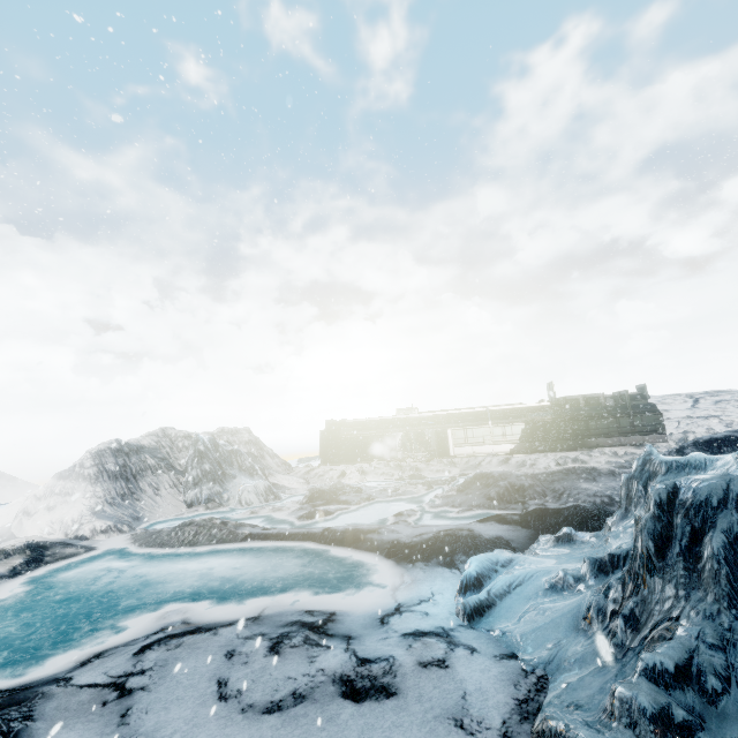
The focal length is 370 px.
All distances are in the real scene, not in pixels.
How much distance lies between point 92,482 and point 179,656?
1992 centimetres

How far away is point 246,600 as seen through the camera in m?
10.8

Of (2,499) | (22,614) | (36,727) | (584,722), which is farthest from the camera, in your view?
(2,499)

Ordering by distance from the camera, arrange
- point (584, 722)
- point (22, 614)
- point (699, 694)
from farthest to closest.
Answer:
point (22, 614)
point (584, 722)
point (699, 694)

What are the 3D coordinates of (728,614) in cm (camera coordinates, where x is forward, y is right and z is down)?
(425, 414, 282)

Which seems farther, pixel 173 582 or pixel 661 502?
pixel 173 582

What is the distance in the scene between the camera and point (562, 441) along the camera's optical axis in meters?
34.0

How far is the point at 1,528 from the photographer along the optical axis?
851 inches

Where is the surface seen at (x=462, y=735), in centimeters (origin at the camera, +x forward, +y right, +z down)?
(507, 129, 503)

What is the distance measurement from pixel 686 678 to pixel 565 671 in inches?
89.7

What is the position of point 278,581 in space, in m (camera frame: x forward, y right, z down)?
(12.27, -3.01, 7.08)

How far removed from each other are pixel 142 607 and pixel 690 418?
171 feet

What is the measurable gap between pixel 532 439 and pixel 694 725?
33.4 meters

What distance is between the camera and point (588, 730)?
4.16 m

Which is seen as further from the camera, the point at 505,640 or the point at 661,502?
the point at 505,640

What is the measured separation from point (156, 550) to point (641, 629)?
17.8m

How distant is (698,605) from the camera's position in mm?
4543

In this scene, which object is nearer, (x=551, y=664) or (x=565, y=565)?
(x=551, y=664)

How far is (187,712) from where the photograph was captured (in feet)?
19.8

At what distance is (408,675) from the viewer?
6.26 m

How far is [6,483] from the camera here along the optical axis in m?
42.1

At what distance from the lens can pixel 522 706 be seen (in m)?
5.42

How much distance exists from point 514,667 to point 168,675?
20.8ft
